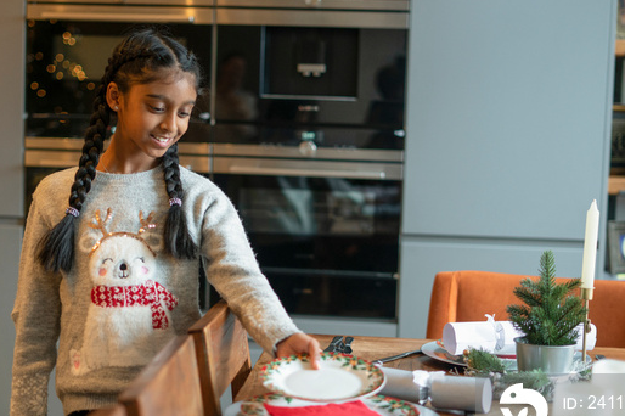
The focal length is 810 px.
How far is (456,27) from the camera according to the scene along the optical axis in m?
2.52

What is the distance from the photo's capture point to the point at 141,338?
1.32 m

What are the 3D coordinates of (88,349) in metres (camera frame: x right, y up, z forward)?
(-0.37, -0.23, 1.32)

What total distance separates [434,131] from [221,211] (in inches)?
49.4

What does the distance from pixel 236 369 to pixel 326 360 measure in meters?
0.29

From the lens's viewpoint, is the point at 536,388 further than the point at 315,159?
No

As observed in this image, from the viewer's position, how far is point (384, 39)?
2.55 metres

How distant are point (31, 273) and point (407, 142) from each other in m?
1.43

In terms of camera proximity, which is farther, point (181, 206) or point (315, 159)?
point (315, 159)

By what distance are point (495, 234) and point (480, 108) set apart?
39cm

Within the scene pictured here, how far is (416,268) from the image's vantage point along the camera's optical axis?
255cm

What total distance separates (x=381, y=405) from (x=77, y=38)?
1960 millimetres

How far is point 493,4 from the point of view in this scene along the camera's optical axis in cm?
251

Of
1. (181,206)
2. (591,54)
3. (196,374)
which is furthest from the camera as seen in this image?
(591,54)

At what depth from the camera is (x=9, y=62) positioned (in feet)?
8.51

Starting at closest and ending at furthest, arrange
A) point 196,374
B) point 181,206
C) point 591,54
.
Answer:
point 196,374
point 181,206
point 591,54

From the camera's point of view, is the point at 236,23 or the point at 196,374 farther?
the point at 236,23

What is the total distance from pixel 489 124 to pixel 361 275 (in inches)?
24.1

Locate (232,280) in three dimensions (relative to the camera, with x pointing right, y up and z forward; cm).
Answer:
(-13, -12, 131)

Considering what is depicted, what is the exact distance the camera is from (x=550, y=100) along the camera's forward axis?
251 centimetres

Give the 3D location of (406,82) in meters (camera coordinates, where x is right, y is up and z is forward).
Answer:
(0.29, 0.39, 2.54)

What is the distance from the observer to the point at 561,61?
250cm

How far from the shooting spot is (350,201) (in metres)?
2.57
